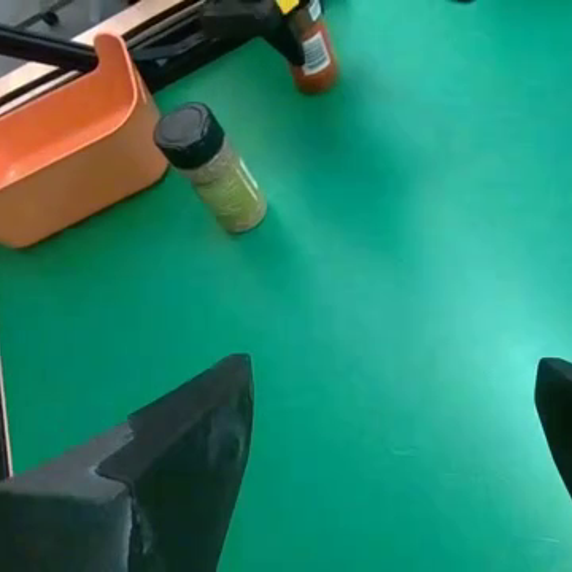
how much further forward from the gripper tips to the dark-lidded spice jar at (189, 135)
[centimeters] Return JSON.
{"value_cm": 26.6}
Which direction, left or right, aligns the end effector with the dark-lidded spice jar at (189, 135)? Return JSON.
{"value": "left"}
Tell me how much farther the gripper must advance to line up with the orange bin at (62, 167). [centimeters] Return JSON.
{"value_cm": 32.9}
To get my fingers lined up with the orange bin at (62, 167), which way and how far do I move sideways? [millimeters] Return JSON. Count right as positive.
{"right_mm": -245}
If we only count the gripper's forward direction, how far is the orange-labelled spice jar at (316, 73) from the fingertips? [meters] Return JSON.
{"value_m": 0.415}
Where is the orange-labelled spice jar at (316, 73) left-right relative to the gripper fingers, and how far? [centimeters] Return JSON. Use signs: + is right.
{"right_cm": -4.0}
